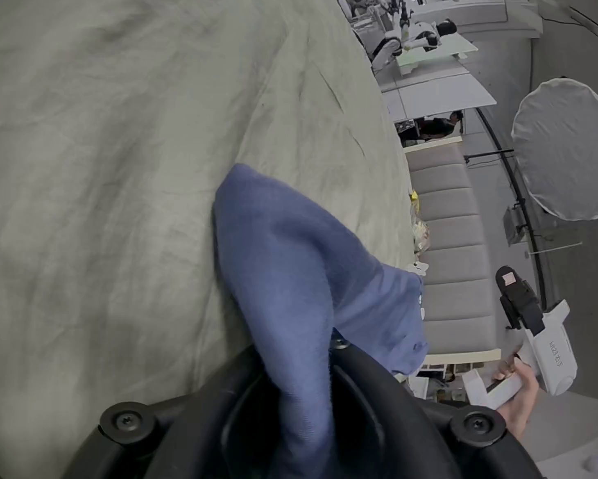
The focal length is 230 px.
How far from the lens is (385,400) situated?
0.181 ft

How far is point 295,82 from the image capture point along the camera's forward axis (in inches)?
5.72

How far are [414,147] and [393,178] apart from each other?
86.6 cm

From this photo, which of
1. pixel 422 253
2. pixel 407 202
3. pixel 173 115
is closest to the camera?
pixel 173 115

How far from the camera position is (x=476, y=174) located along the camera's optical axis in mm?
5837

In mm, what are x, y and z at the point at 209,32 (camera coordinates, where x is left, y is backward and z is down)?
(43, -75, -96)

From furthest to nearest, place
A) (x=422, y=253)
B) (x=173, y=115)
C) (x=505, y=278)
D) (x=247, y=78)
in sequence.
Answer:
(x=422, y=253) > (x=505, y=278) > (x=247, y=78) > (x=173, y=115)

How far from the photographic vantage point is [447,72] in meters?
2.48

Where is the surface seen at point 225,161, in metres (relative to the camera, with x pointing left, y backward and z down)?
(0.030, -0.087, -0.031)

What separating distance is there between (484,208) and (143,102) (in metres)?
7.83

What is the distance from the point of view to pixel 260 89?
109 mm

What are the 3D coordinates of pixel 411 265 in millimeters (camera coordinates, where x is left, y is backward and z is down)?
(-383, -741, 91)

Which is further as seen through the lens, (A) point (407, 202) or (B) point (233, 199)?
(A) point (407, 202)

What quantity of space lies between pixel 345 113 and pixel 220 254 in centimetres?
24.7

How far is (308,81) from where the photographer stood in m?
0.17

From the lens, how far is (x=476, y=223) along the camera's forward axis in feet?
2.98

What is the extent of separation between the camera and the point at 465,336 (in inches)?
30.28

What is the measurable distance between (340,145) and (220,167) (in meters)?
0.16

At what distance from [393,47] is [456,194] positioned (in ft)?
7.43

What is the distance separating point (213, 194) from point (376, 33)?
14.099 feet

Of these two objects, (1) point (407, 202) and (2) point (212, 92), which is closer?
(2) point (212, 92)

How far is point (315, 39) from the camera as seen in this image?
0.649 ft

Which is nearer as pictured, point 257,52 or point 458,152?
point 257,52
